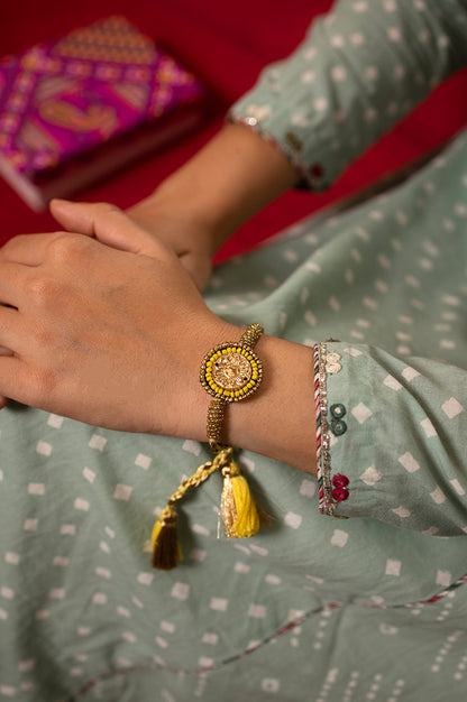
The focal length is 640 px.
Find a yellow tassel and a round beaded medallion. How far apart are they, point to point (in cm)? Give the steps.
Yellow tassel: at (238, 505), depth ~ 29.6 cm
Round beaded medallion: at (231, 371), depth ~ 29.4 cm
Gap in the image plane ~ 6.2 cm
Depth gap = 29.6 - 29.4 = 0.2 cm
Straight-line distance = sqrt(gap in the image plane**2 + depth gap**2) = sqrt(6.2**2 + 0.2**2) = 6.2 cm
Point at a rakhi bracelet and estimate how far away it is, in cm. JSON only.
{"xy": [237, 499], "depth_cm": 29.6}
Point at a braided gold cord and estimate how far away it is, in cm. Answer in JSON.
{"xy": [199, 478], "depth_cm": 30.4}
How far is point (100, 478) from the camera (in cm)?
31.4
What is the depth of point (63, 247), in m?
0.324
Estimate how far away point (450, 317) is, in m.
0.399
